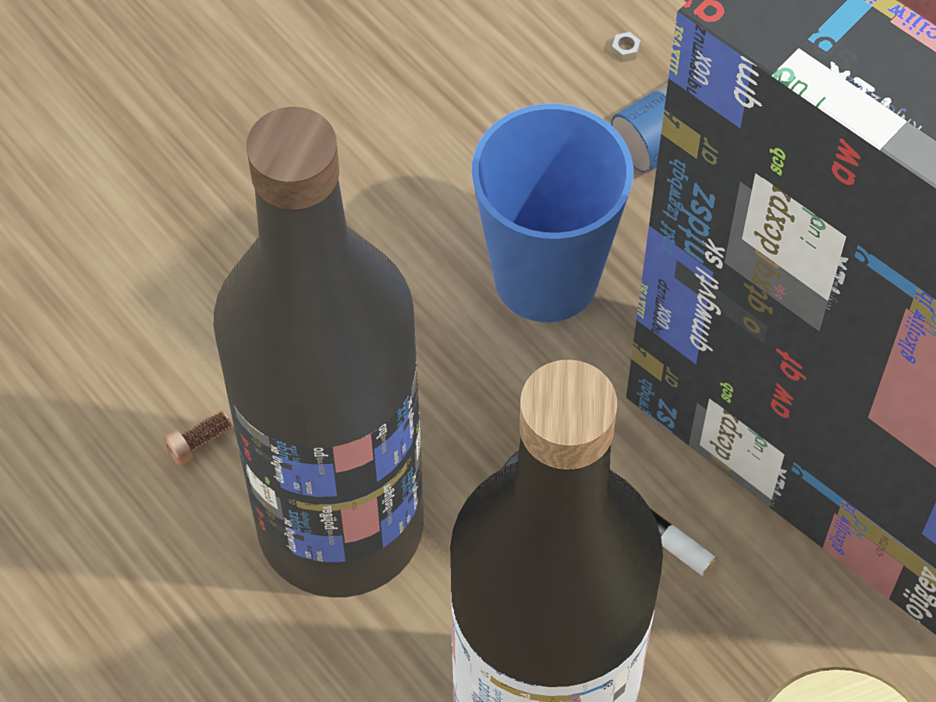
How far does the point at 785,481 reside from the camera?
3.139ft

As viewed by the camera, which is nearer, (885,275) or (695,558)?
(885,275)

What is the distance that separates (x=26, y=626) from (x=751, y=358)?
0.34 metres

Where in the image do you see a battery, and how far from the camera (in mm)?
[684,547], 967 mm

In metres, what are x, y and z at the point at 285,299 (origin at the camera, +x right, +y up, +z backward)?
(-0.065, 0.019, -0.775)

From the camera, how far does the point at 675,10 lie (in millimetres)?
1124

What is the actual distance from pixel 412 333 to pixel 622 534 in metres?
0.13

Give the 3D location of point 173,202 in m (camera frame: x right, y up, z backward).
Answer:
(-0.145, 0.073, -1.068)

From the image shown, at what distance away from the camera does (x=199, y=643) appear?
0.96m

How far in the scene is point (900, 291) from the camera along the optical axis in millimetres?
783

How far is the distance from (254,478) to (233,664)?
106 mm

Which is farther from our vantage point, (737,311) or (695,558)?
(695,558)

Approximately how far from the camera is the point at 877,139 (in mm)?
732

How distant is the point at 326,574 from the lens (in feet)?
3.10

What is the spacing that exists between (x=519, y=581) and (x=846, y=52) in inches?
8.43

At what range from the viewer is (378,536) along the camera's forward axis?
0.92 metres

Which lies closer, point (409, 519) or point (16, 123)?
point (409, 519)

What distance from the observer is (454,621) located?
0.81 metres
